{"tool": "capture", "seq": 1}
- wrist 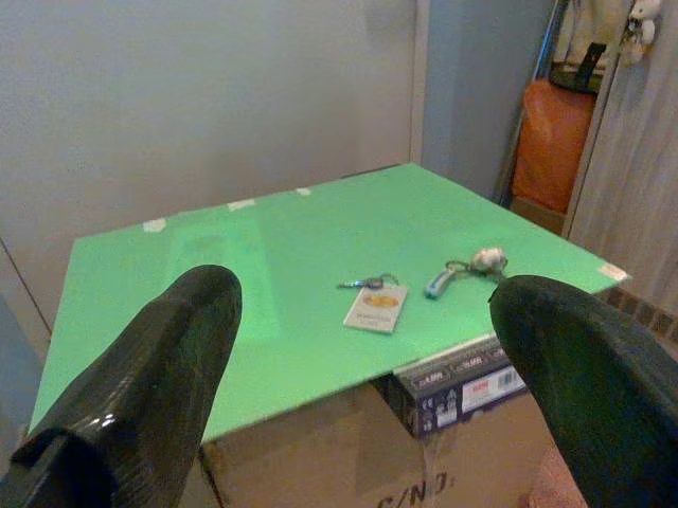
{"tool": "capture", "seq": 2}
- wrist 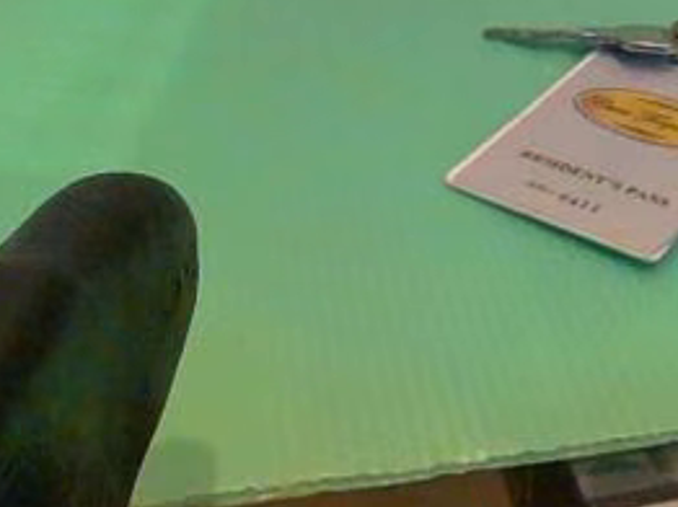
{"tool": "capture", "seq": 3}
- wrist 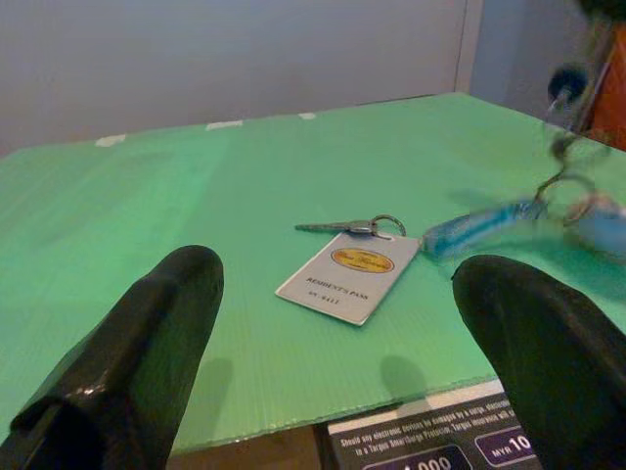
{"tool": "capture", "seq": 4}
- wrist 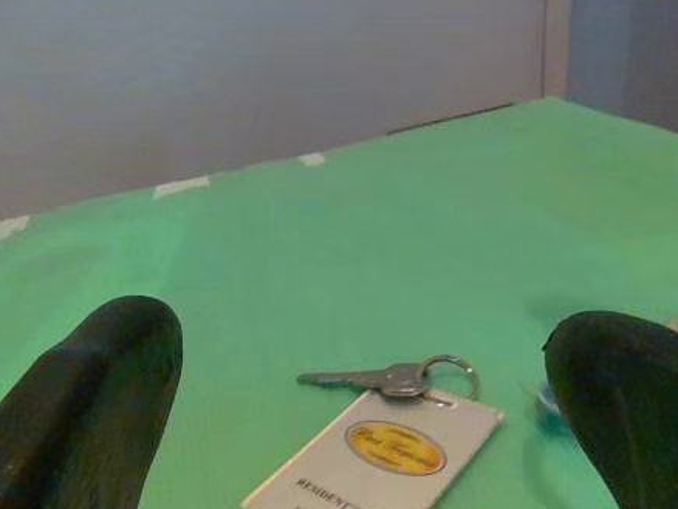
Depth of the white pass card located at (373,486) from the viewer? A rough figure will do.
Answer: About 20 centimetres.
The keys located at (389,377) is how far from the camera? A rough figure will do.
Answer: About 25 centimetres.
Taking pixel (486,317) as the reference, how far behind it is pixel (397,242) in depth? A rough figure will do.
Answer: About 9 centimetres.
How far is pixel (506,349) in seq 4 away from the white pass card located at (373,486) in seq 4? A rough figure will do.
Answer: About 9 centimetres.
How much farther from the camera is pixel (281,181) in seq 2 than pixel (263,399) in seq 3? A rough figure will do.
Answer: 8 centimetres.
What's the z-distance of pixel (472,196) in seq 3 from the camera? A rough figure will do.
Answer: About 30 centimetres.
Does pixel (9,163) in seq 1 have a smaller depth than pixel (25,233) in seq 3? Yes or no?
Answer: No.
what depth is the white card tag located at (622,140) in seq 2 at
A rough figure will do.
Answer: About 24 centimetres.
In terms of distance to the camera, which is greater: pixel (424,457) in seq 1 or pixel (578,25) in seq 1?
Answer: Pixel (578,25) in seq 1.
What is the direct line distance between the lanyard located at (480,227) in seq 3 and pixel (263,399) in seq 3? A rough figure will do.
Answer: About 15 centimetres.
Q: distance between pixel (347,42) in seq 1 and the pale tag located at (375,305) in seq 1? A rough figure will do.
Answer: About 66 centimetres.
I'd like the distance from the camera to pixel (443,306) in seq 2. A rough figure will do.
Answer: About 20 centimetres.
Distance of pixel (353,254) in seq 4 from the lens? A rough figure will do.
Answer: About 36 centimetres.
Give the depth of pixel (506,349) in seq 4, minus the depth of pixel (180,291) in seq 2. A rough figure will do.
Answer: 16 centimetres.
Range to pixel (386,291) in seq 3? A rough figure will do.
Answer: About 21 centimetres.
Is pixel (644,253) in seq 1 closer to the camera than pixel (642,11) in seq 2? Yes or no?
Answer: No.
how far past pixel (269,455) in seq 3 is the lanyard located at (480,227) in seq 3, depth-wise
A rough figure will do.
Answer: About 9 centimetres.
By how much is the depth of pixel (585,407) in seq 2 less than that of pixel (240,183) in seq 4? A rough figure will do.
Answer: 33 centimetres.
